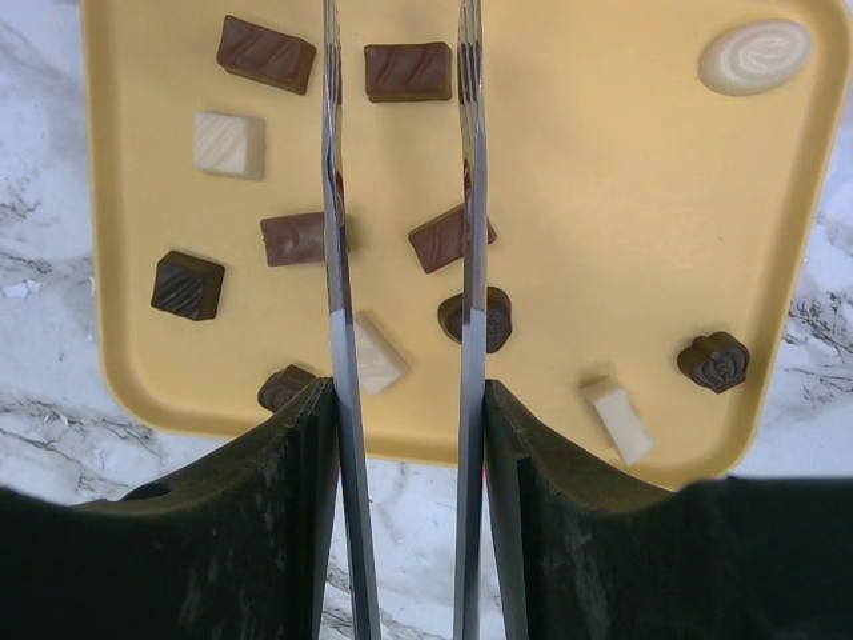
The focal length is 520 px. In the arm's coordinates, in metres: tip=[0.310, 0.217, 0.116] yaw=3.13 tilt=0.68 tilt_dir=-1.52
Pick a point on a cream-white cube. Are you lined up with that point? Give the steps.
Cream-white cube: at (229, 143)
Where the gripper would land, going straight down: (430, 325)
Gap right in the image ≈ -0.082 m
Gap up in the image ≈ 0.082 m
Image right, in the arm's axes = (cos(yaw), sin(yaw)) = (cos(3.13), sin(3.13)) = (-1.000, 0.012)
Image up, in the arm's axes = (-sin(yaw), cos(yaw)) = (-0.012, -1.000)
Move = gap right × image right + gap up × image up = -0.082 × (-1.000, 0.012) + 0.082 × (-0.012, -1.000) = (0.081, -0.083) m
New position = tip + move = (0.310, 0.217) + (0.081, -0.083) = (0.391, 0.134) m
Distance to move = √(0.081² + (-0.083)²) = 0.116 m
Lined up (within 0.02 m)? 0.116 ≥ 0.02, so no
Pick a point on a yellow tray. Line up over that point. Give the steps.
Yellow tray: at (653, 199)
Where the gripper would land, going straight down: (430, 325)
Gap right in the image ≈ 0.098 m
Gap up in the image ≈ 0.056 m
Image right, in the arm's axes = (cos(yaw), sin(yaw)) = (cos(3.13), sin(3.13)) = (-1.000, 0.012)
Image up, in the arm's axes = (-sin(yaw), cos(yaw)) = (-0.012, -1.000)
Move = gap right × image right + gap up × image up = 0.098 × (-1.000, 0.012) + 0.056 × (-0.012, -1.000) = (-0.099, -0.055) m
New position = tip + move = (0.310, 0.217) + (-0.099, -0.055) = (0.211, 0.162) m
Distance to move = √((-0.099)² + (-0.055)²) = 0.113 m
Lined up before moving (within 0.02 m)? 0.113 ≥ 0.02, so no
